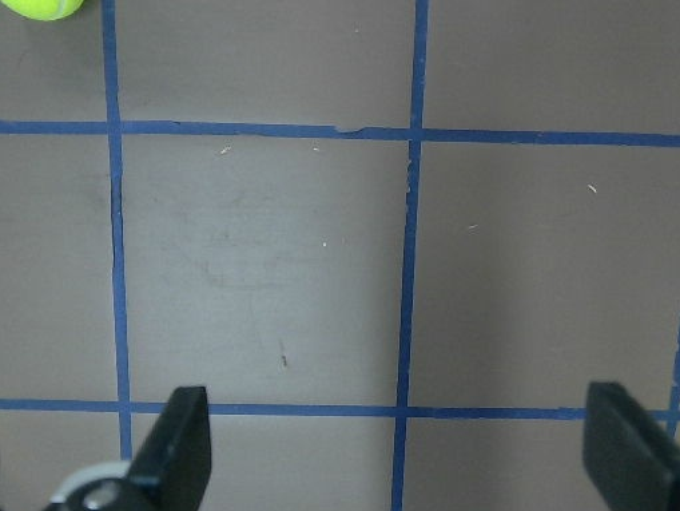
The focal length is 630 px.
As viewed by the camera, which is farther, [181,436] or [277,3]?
[277,3]

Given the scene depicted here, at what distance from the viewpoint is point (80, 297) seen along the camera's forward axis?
52.4 centimetres

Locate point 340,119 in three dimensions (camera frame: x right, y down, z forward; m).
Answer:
(0.000, -0.108, 0.495)

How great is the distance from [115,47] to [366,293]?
278 millimetres

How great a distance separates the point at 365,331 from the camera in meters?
0.53

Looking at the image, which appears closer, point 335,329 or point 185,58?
point 185,58

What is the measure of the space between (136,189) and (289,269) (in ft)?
0.45

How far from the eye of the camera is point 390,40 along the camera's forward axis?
48.3 cm

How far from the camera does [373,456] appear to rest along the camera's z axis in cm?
55.4

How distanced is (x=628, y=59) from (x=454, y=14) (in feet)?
0.47

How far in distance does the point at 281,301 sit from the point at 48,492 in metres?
0.27

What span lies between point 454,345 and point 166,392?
0.821 feet

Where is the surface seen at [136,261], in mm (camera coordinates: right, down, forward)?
(-167, 5, 518)

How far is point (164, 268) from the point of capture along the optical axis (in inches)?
20.43

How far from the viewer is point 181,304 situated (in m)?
0.53

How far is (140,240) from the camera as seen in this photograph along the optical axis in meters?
0.51

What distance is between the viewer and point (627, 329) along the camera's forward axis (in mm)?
532

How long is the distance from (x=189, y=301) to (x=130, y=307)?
4.9 cm

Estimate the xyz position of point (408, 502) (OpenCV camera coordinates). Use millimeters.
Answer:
(61, 221, 563)

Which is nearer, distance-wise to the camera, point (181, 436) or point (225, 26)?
point (181, 436)

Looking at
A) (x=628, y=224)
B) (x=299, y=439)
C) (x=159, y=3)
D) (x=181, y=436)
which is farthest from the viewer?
(x=299, y=439)

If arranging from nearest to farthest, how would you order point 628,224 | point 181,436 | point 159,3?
1. point 181,436
2. point 159,3
3. point 628,224

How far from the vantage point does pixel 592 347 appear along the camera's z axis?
53.5cm
